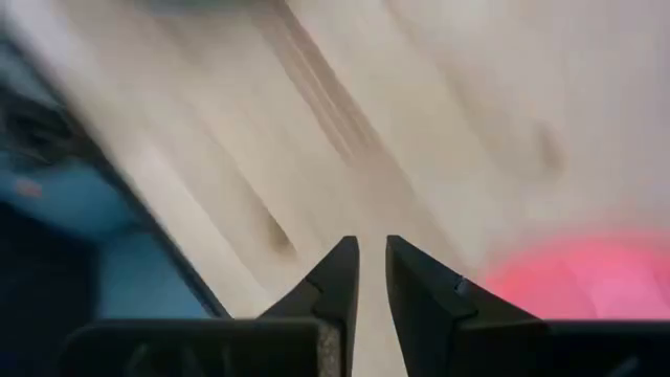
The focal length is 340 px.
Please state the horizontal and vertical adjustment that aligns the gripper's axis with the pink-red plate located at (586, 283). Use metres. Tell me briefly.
Go 0.136 metres right and 0.064 metres down.

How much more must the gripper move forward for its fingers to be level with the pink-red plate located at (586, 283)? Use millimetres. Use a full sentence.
In the pointing direction, the distance still to close between the jaws and the pink-red plate located at (586, 283) is 70 millimetres.

